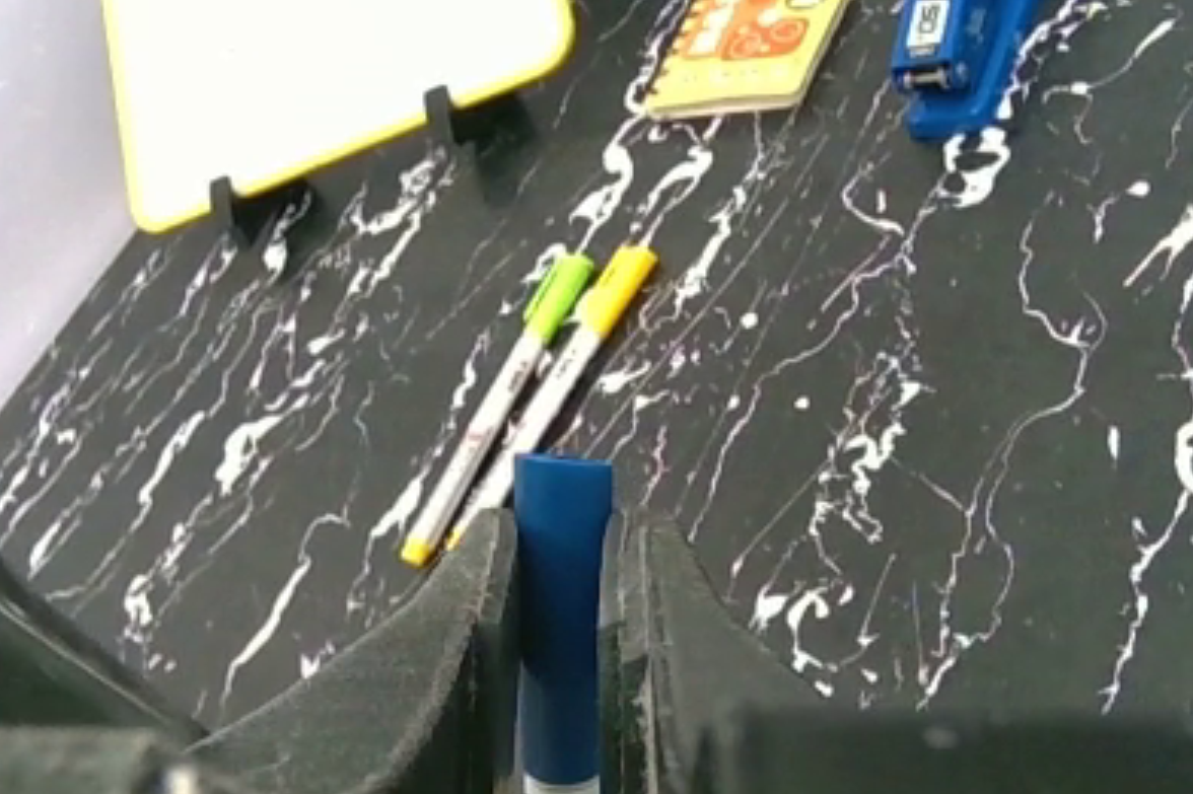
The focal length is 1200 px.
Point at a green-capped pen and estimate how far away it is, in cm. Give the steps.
Location: (570, 272)
Edges: (411, 563), (577, 256)
Size in the image = sqrt((577 - 411)^2 + (563 - 256)^2) = 349 px
Physical size: about 14.1 cm
Depth = focal length * physical size / size in the image = 1200 * 14.1 / 349 = 48.5 cm
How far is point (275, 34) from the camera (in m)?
0.644
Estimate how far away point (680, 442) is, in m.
0.414
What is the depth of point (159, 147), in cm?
67.9
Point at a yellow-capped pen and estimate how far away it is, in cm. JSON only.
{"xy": [631, 263], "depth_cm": 47.1}
